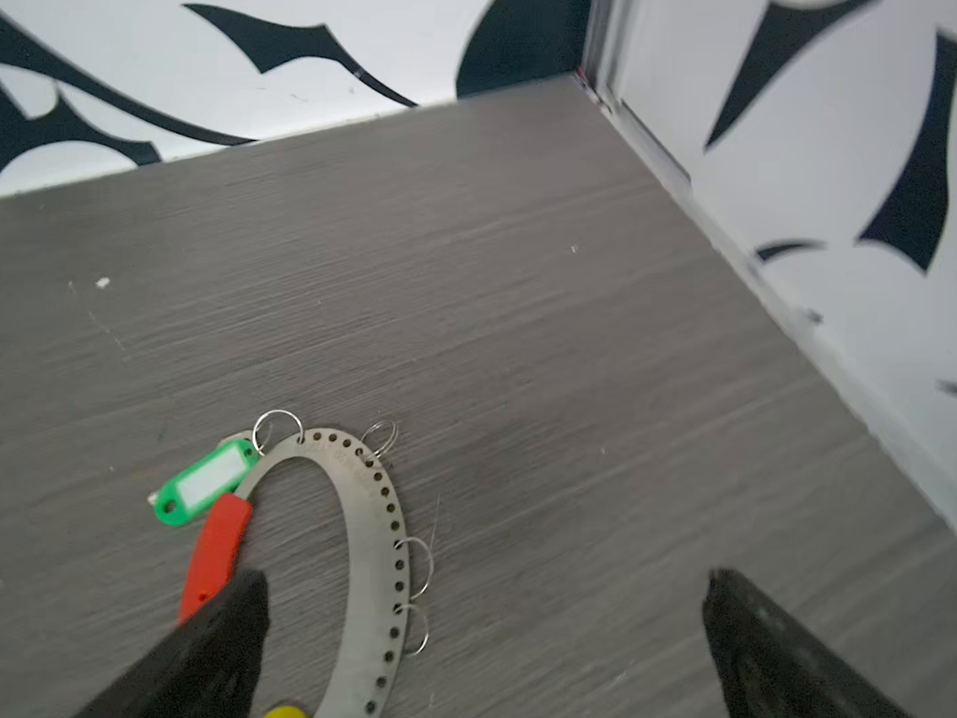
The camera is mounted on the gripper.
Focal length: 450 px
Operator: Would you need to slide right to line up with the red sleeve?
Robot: No
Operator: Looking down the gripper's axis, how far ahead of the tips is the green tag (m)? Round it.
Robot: 0.11 m
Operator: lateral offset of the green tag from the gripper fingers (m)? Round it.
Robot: 0.14 m to the left
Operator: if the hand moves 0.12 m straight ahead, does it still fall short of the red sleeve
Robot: No
